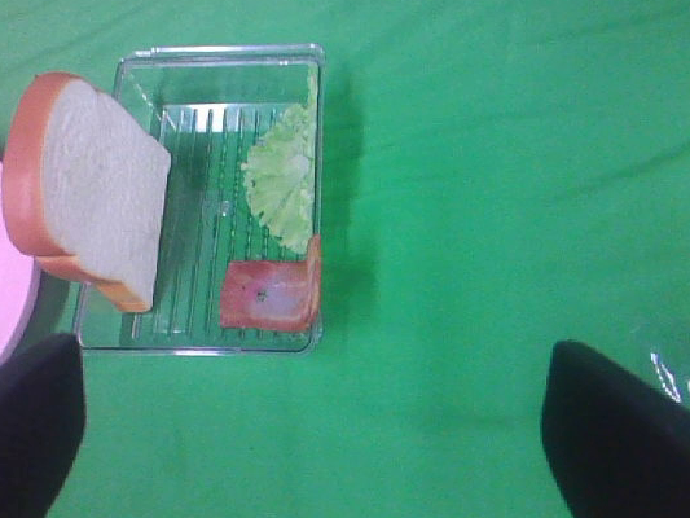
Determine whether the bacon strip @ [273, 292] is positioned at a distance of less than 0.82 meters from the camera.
Yes.

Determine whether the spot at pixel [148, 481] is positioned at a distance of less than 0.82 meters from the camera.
Yes.

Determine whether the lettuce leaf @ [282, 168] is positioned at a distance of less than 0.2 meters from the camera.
No.

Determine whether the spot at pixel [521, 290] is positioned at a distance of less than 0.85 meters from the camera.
Yes.

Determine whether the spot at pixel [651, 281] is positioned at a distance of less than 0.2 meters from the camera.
No.

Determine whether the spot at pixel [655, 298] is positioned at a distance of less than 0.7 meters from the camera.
Yes.

